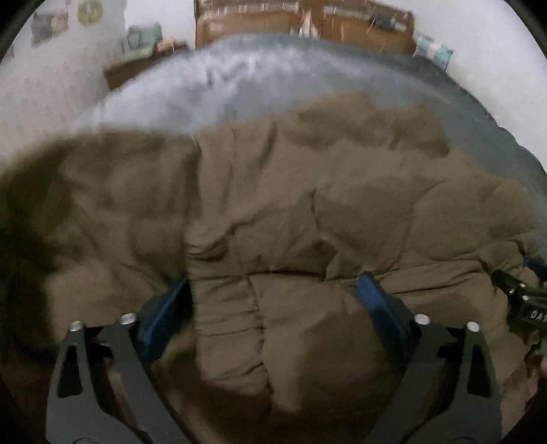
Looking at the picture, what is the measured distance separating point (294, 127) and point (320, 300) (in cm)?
15.0

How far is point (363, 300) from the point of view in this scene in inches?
4.01

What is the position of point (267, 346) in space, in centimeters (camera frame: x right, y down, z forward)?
(-0.3, 6.7, 9.5)

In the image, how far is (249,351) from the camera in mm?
93

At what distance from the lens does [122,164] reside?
0.381 feet

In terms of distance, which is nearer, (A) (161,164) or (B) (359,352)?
(B) (359,352)

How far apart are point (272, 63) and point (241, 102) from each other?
427mm

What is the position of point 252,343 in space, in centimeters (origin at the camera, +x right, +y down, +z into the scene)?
(-1.1, 6.6, 9.7)

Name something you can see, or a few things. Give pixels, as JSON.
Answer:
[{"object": "padded olive-brown coat", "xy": [273, 205]}]

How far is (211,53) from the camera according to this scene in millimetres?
806

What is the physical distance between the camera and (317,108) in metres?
0.193

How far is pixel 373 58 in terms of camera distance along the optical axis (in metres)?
0.871

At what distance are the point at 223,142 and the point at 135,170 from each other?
8.0 cm

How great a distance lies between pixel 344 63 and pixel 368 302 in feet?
3.049

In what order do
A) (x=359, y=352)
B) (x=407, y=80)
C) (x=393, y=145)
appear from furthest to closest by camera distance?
1. (x=407, y=80)
2. (x=393, y=145)
3. (x=359, y=352)

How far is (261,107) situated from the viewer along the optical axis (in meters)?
0.314

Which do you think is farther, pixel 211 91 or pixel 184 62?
pixel 184 62

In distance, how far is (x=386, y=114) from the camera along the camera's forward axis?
0.633 ft
